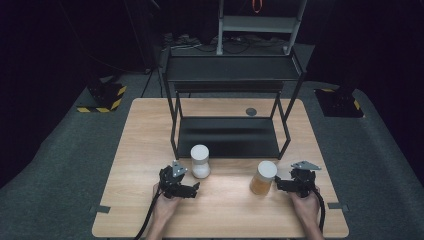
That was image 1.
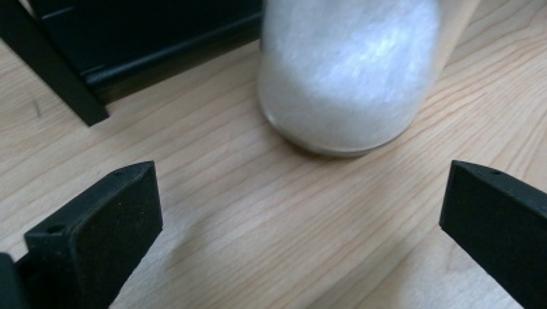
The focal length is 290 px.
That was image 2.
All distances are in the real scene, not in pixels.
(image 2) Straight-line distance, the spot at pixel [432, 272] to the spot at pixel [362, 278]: 2.3 cm.
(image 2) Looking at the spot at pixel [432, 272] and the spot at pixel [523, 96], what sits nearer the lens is the spot at pixel [432, 272].
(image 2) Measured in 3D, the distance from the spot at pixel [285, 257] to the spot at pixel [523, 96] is 13.0 cm.
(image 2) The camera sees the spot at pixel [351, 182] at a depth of 10.8 cm.
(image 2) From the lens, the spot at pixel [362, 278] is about 9.2 cm away.
